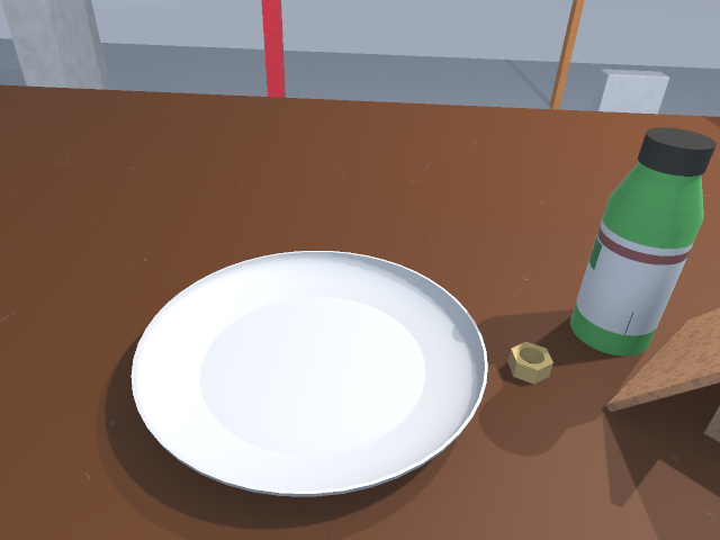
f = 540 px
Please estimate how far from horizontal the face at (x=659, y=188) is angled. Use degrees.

69

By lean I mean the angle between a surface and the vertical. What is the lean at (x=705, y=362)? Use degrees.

36

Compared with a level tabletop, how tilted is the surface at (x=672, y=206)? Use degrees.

69

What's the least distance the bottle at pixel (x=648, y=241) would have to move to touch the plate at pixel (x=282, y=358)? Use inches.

2.6

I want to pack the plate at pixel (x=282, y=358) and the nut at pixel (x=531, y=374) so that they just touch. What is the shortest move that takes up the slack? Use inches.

0.7

